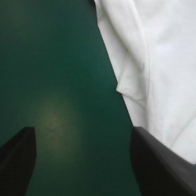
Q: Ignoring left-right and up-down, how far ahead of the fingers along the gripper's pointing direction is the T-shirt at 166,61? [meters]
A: Looks like 0.145m.
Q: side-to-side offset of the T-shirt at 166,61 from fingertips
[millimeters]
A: Maybe 103mm to the right.
